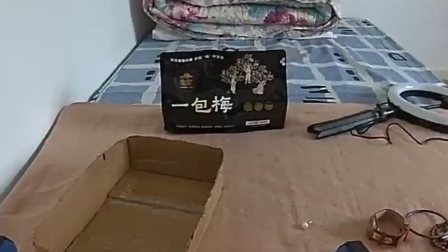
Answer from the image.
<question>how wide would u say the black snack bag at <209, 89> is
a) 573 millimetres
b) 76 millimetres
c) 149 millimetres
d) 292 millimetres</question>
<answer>c)</answer>
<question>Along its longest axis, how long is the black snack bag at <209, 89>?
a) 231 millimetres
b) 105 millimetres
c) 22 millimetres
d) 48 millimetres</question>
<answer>a)</answer>
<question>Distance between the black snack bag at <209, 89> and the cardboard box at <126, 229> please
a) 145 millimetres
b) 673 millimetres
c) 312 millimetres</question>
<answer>c)</answer>
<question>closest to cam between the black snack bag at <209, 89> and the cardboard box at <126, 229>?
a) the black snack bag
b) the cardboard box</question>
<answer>b)</answer>
